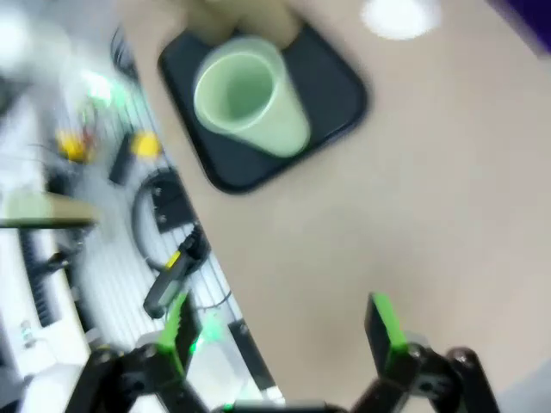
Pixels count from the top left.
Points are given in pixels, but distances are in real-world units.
the point at 507,298 distance from the point at 214,170 - 17.6 inches
the point at 214,170 camera depth - 17.7 inches
spatial distance the point at 300,345 to the point at 58,401 - 12.7 inches
distance camera to the point at 442,115 - 14.0 inches
